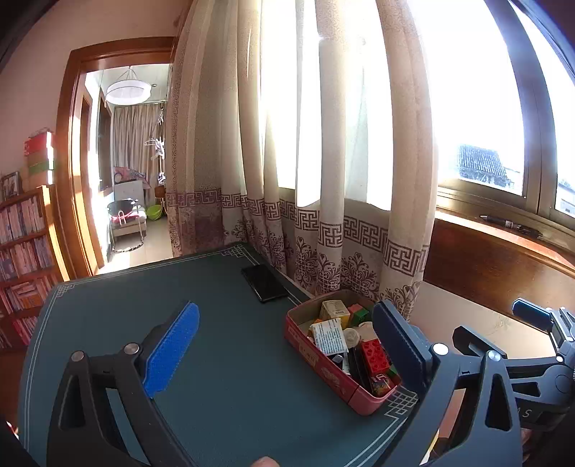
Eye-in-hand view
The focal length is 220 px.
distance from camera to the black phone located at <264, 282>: 23.0 inches
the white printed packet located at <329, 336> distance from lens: 13.7 inches
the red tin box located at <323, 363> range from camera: 12.1 inches
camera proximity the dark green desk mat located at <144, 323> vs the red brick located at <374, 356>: The red brick
